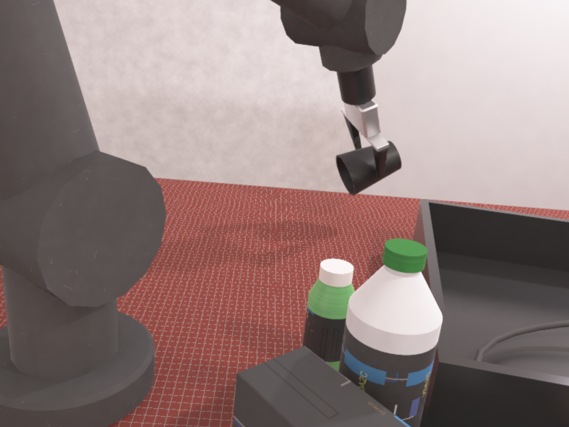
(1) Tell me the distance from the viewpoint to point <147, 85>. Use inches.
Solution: 109.8 inches
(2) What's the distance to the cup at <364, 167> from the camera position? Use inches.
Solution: 32.3 inches
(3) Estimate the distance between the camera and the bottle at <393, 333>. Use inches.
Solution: 14.9 inches
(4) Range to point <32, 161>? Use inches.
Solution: 13.9 inches
